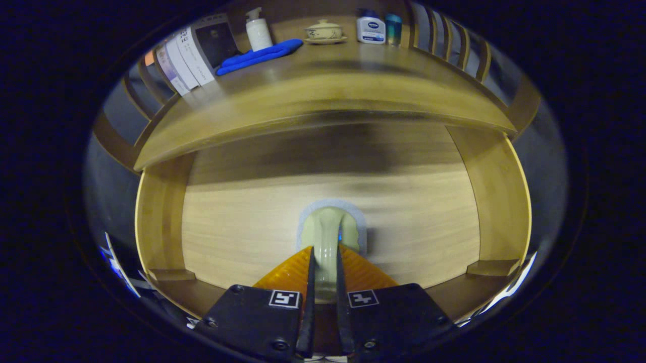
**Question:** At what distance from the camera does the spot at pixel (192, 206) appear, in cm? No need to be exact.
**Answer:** 19 centimetres

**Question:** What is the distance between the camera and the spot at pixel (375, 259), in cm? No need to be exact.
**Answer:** 15 centimetres

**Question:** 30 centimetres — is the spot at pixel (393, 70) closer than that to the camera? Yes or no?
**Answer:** yes

